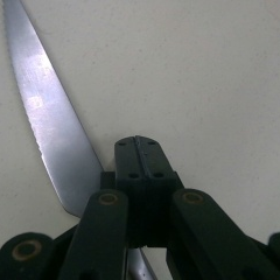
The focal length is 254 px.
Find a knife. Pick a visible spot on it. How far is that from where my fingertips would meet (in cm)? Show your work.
Where the fingertips would meet: at (135, 157), depth: about 11.4 cm
Knife: at (48, 125), depth: about 11.4 cm
Forward = object depth - fingertip depth = 11.4 - 11.4 = 0.0 cm
Right of the fingertips: about -3.9 cm
Down from the fingertips: about -1.4 cm
Distance = sqrt(forward^2 + right^2 + down^2) = sqrt(0.0^2 + (-3.9)^2 + (-1.4)^2) = 4.1 cm
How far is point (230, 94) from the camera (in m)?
0.13
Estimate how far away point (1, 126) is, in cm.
11.1
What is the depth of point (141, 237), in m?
0.08
